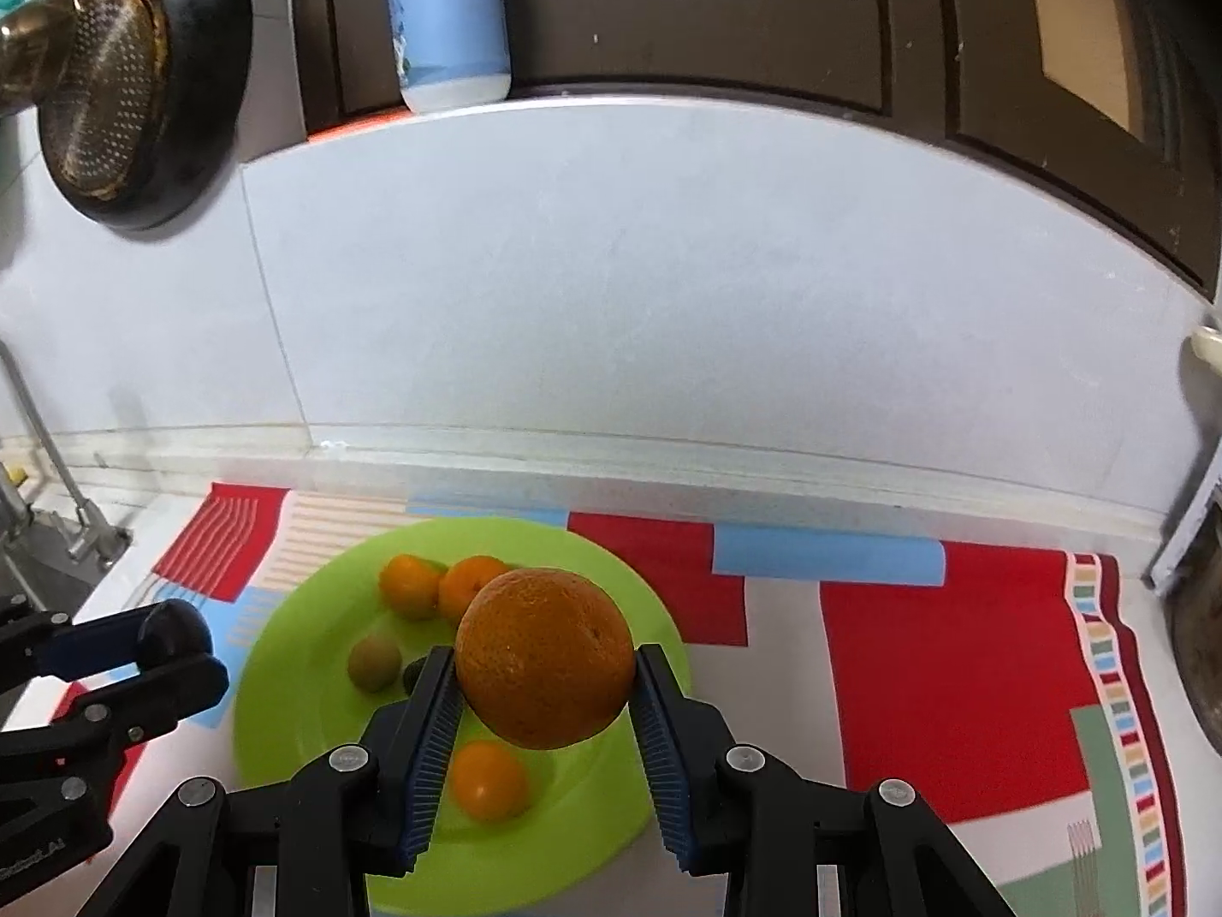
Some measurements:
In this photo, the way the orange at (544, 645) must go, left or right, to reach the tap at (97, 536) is left.
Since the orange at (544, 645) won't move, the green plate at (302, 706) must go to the right in the image to meet it.
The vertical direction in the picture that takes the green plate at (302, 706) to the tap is up.
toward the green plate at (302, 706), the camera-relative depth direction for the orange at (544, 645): farther
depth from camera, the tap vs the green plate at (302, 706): farther
